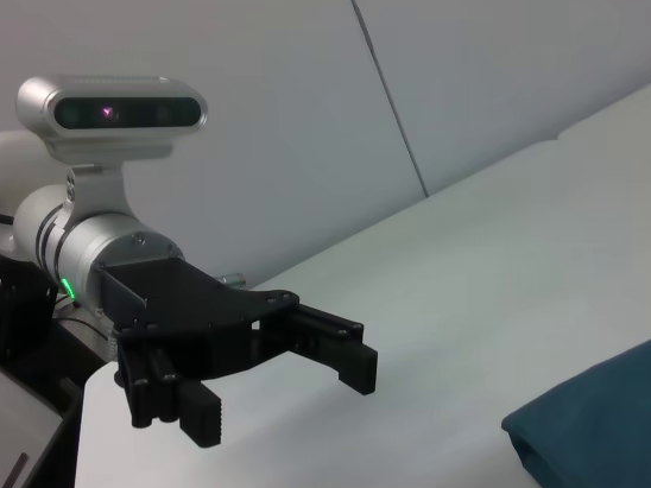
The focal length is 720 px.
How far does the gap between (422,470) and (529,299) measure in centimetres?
18.5

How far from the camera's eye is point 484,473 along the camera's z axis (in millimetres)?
400

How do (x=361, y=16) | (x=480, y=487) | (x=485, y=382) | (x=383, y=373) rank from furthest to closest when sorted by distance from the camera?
(x=361, y=16), (x=383, y=373), (x=485, y=382), (x=480, y=487)

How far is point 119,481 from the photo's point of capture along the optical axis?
0.563 meters

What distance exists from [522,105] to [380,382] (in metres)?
0.482

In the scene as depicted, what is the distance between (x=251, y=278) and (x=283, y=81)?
0.757 feet

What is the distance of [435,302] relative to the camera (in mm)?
611

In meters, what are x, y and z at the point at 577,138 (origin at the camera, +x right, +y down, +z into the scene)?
(0.289, -0.121, 0.821)

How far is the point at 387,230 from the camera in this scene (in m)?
0.812

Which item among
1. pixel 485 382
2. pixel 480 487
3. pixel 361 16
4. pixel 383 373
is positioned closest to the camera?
pixel 480 487

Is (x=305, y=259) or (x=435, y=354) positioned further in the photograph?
(x=305, y=259)

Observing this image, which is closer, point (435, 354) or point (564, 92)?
point (435, 354)

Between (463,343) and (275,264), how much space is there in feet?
1.201

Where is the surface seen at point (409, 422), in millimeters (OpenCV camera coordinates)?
(55, 118, 472)

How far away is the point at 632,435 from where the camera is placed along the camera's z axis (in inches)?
14.75

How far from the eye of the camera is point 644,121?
0.775m

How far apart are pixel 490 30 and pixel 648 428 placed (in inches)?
22.73

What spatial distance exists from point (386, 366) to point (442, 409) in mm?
86

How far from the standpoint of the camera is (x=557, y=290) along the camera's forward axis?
544mm

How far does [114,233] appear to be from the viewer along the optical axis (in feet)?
1.294

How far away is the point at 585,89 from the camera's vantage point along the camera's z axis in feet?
2.916

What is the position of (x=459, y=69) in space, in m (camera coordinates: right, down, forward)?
(0.156, -0.204, 0.843)

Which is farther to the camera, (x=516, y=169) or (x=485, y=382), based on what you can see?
(x=516, y=169)
